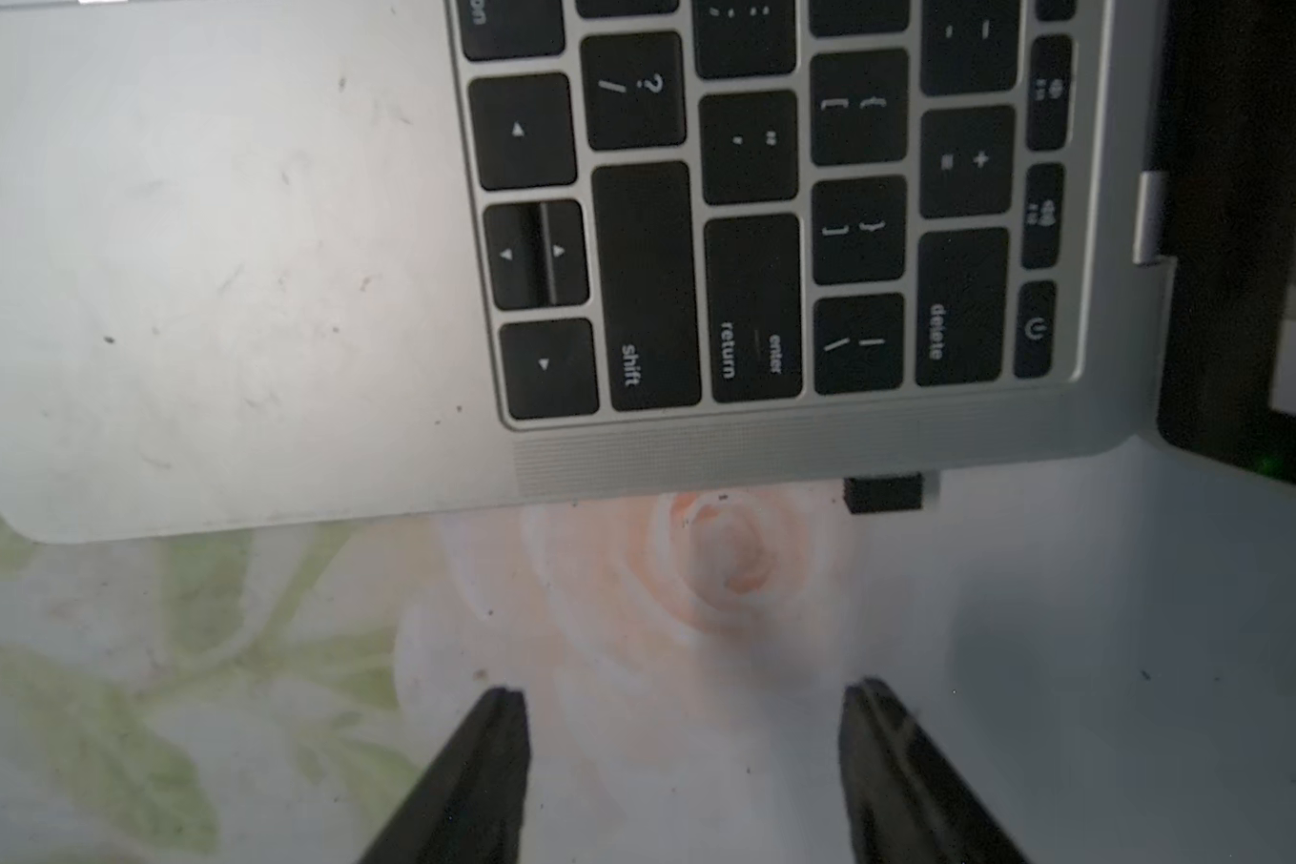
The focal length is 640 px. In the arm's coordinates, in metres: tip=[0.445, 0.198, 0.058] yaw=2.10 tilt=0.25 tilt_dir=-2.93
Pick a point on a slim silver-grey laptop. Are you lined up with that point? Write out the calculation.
Slim silver-grey laptop: at (190, 247)
Going straight down, the gripper lands at: (656, 555)
Offset right in the picture: about -0.081 m
Offset up in the picture: about 0.060 m
Picture right, in the arm's axes = (cos(yaw), sin(yaw)) = (cos(2.10), sin(2.10)) = (-0.505, 0.863)
Picture up, in the arm's axes = (-sin(yaw), cos(yaw)) = (-0.863, -0.505)
Move = offset right * picture right + offset up * picture up = -0.081 * (-0.505, 0.863) + 0.060 * (-0.863, -0.505) = (-0.011, -0.100) m
Target = tip + move = (0.445, 0.198) + (-0.011, -0.100) = (0.434, 0.098) m
Length of the move = sqrt((-0.011)^2 + (-0.100)^2) = 0.101 m
Lined up (within 0.02 m)? 0.101 >= 0.02, so no
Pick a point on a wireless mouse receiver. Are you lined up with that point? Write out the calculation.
Wireless mouse receiver: at (886, 495)
Going straight down, the gripper lands at: (656, 555)
Offset right in the picture: about 0.046 m
Offset up in the picture: about 0.014 m
Picture right, in the arm's axes = (cos(yaw), sin(yaw)) = (cos(2.10), sin(2.10)) = (-0.505, 0.863)
Picture up, in the arm's axes = (-sin(yaw), cos(yaw)) = (-0.863, -0.505)
Move = offset right * picture right + offset up * picture up = 0.046 * (-0.505, 0.863) + 0.014 * (-0.863, -0.505) = (-0.035, 0.033) m
Target = tip + move = (0.445, 0.198) + (-0.035, 0.033) = (0.410, 0.231) m
Length of the move = sqrt((-0.035)^2 + 0.033^2) = 0.048 m
Lined up (within 0.02 m)? 0.048 >= 0.02, so no
